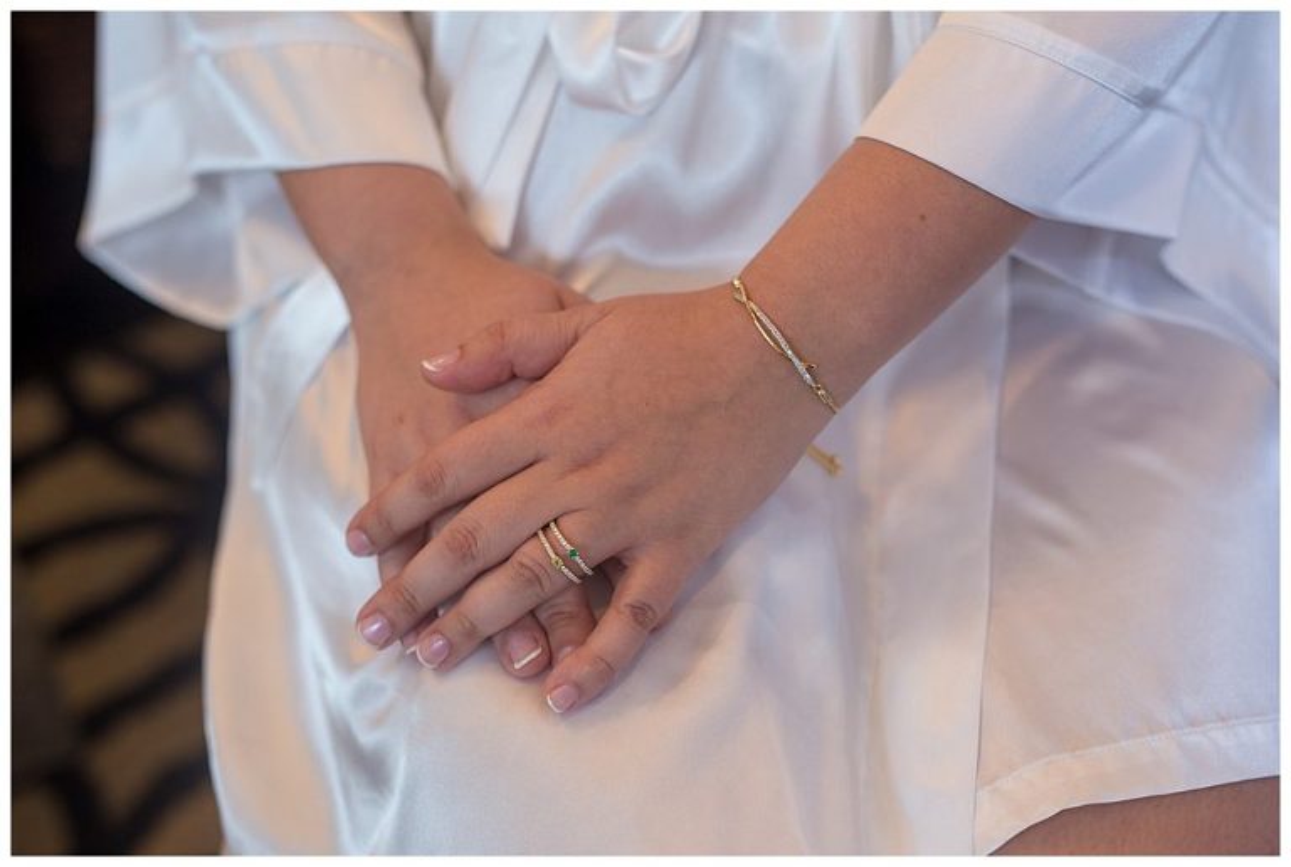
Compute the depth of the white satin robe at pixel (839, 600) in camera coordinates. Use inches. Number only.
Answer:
30
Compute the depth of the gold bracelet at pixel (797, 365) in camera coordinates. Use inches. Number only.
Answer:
30
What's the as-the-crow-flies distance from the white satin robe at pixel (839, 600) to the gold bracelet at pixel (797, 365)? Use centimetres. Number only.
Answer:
9
